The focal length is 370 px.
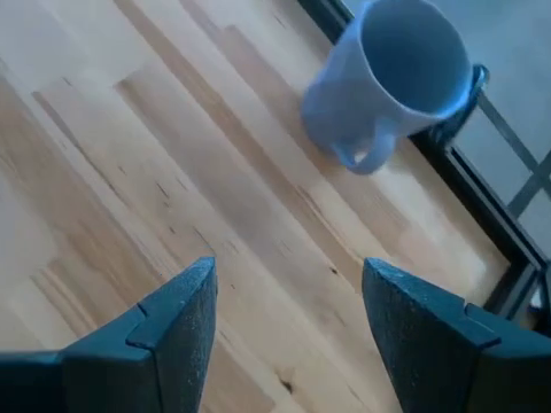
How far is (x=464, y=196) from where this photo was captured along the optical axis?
35.0 cm

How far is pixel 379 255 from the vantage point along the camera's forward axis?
0.309 m

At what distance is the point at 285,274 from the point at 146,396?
223 millimetres

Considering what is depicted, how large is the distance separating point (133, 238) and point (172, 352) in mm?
192

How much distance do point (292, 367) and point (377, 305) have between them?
19.0 cm

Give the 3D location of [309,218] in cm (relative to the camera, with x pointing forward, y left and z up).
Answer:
(29.3, -2.6, -0.9)

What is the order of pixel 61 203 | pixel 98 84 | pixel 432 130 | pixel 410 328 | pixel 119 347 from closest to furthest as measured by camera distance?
1. pixel 119 347
2. pixel 410 328
3. pixel 61 203
4. pixel 98 84
5. pixel 432 130

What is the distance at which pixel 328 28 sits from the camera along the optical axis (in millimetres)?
334

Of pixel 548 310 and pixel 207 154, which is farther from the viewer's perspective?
pixel 548 310

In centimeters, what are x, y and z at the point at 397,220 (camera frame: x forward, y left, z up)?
(32.3, -10.4, -1.2)

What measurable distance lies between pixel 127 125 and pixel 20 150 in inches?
2.71

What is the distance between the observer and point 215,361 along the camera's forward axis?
0.802 ft

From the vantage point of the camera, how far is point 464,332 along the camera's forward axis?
0.064m

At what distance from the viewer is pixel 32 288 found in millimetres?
215

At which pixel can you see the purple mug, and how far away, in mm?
(398, 75), 287 mm

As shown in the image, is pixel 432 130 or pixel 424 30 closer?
pixel 424 30

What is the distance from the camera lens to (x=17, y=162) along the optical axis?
22.6 centimetres

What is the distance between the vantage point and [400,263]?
314 millimetres
